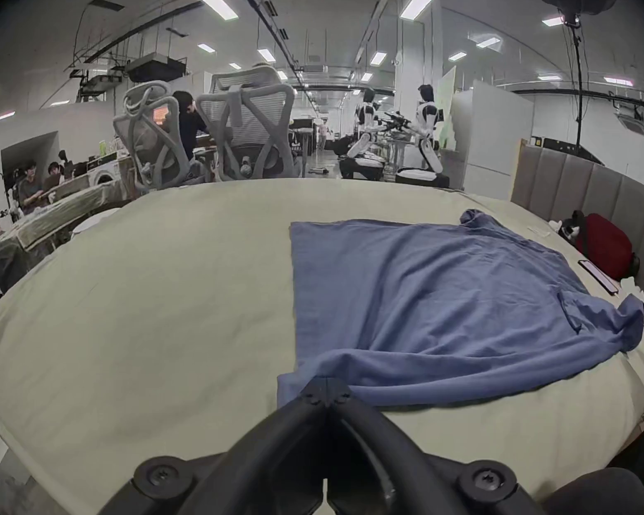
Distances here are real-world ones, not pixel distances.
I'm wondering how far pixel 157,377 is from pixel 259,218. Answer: approx. 42.0 centimeters
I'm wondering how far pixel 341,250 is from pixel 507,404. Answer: approx. 31.1 centimeters
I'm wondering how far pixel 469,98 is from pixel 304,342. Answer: approx. 371.0 centimeters
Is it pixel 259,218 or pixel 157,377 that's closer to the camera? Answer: pixel 157,377
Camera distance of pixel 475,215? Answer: approx. 53.7 centimeters
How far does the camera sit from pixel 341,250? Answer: approx. 38.2 centimeters
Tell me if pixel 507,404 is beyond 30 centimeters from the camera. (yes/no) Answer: no
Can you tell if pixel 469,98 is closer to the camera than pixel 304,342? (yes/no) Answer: no
